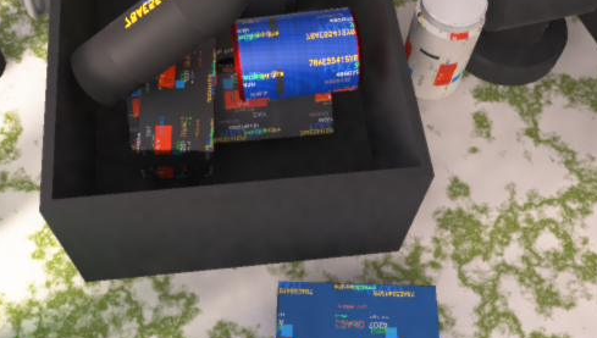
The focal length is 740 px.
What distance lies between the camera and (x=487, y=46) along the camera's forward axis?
2.628ft

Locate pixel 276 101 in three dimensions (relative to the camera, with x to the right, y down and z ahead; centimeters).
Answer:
(-2.1, -6.4, 70.9)

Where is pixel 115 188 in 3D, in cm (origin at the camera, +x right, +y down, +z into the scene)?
(-18.3, 1.9, 74.3)

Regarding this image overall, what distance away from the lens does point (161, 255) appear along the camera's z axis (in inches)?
26.11

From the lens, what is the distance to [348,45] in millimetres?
631

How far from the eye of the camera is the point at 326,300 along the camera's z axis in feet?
2.109

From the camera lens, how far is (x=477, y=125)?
2.619ft

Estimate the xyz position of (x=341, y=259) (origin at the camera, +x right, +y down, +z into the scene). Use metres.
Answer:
(0.041, 0.087, 0.725)

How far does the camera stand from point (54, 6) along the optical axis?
2.079 feet

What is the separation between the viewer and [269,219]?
0.617 m

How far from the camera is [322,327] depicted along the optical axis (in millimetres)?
633

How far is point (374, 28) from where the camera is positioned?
70.1 cm
